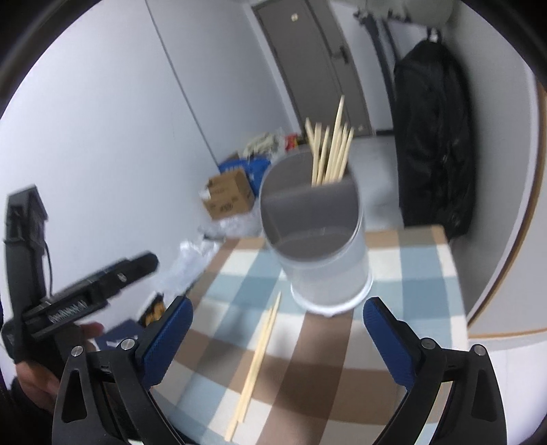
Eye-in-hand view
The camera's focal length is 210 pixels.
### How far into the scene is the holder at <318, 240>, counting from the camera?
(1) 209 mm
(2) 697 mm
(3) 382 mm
1

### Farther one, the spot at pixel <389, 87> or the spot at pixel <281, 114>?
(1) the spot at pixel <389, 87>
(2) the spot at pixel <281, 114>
2

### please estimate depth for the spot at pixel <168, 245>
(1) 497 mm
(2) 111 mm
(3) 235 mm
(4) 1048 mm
4

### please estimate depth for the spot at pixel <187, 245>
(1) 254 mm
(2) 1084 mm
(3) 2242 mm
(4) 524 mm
2

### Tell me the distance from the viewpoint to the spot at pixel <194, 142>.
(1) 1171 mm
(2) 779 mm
1

